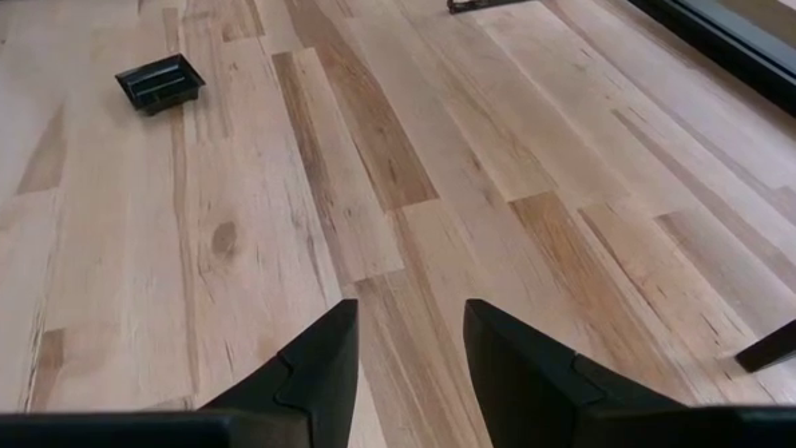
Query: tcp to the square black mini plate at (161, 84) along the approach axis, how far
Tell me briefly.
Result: 12.2 inches in the pointing direction.
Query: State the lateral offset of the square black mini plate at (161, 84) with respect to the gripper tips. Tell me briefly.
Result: Just about 8.0 inches to the left.
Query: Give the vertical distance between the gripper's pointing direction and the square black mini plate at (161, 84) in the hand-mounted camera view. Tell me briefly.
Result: Should be 2.0 inches up.
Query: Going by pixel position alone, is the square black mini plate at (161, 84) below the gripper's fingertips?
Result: No.
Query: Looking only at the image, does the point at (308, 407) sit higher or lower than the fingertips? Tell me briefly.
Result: In the image, the point at (308, 407) appears lower than the fingertips.
